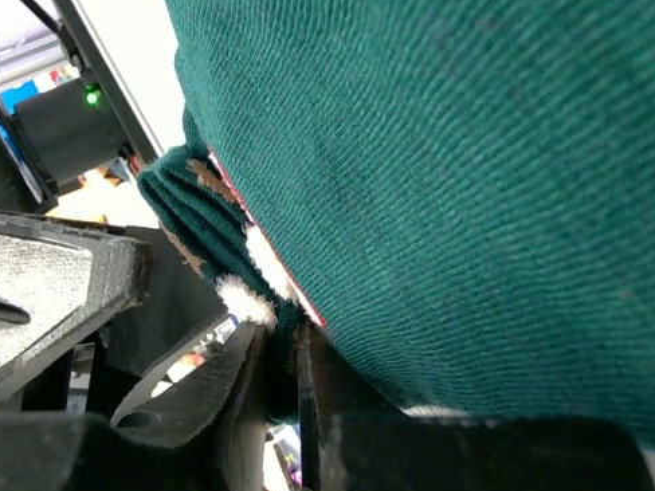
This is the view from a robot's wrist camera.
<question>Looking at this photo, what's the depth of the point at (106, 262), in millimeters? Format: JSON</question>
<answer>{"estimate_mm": 118}</answer>
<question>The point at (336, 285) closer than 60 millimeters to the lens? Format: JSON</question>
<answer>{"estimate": false}</answer>
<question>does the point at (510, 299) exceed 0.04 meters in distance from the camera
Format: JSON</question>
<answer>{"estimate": true}</answer>
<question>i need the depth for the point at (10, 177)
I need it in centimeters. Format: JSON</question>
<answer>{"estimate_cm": 33.4}</answer>
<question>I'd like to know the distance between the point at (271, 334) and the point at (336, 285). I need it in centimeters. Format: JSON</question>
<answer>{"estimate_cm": 3.1}</answer>
